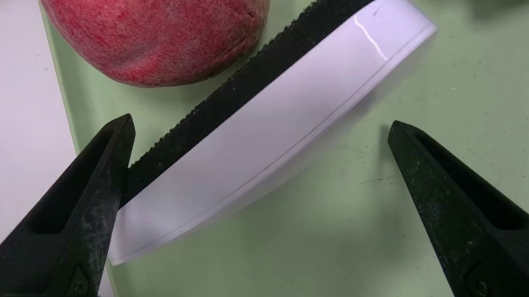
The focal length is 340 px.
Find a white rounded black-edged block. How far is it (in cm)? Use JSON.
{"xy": [271, 129], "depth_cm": 8.8}
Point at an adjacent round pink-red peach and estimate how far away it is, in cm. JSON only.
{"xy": [152, 9], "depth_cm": 8.2}
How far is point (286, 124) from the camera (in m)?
0.09
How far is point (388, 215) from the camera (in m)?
0.14
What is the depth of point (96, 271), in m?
0.09
